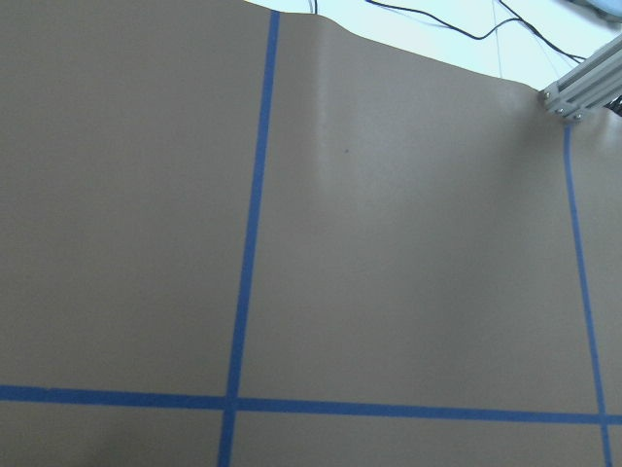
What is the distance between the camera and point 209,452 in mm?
347

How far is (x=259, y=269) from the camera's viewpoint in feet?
1.32

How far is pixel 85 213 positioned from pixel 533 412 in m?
0.46

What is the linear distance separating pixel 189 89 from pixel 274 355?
0.26 metres

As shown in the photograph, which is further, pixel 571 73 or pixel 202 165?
pixel 571 73

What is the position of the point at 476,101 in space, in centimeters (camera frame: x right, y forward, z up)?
(20.4, 55.6, 16.5)

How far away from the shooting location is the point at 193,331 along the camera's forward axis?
36.9 centimetres

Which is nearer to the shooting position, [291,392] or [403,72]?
[291,392]

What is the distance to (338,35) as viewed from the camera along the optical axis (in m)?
0.51

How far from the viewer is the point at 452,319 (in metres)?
0.45

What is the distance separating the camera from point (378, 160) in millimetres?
481

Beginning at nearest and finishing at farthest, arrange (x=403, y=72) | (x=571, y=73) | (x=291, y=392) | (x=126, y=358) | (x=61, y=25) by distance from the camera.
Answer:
1. (x=126, y=358)
2. (x=291, y=392)
3. (x=61, y=25)
4. (x=403, y=72)
5. (x=571, y=73)

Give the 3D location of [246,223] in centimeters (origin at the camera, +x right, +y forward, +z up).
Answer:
(-5.9, 41.1, 1.1)

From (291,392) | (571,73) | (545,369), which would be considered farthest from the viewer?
(571,73)

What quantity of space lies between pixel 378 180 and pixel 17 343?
34.8cm

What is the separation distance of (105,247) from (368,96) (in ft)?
1.03

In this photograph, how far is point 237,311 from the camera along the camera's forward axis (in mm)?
386

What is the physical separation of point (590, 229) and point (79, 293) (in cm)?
56.9

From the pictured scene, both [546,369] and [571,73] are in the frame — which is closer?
[546,369]

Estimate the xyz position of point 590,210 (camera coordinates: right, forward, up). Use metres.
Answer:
(0.353, 0.568, 0.031)

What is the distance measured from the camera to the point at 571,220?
0.55m

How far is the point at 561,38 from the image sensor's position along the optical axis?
0.83 meters

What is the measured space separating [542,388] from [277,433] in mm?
285
